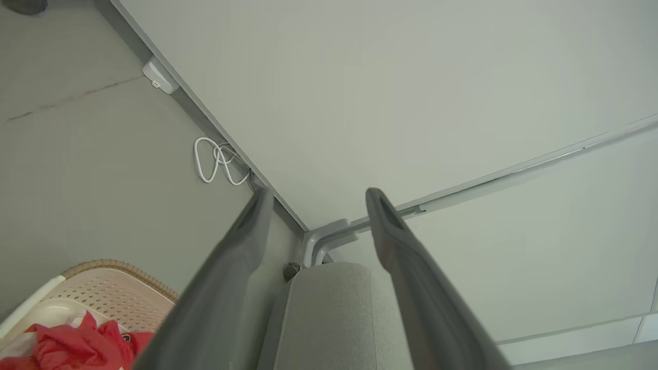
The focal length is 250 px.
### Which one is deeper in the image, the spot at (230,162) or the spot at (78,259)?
spot at (230,162)

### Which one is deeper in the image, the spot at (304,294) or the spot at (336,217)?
spot at (336,217)

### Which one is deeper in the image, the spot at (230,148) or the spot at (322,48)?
spot at (230,148)

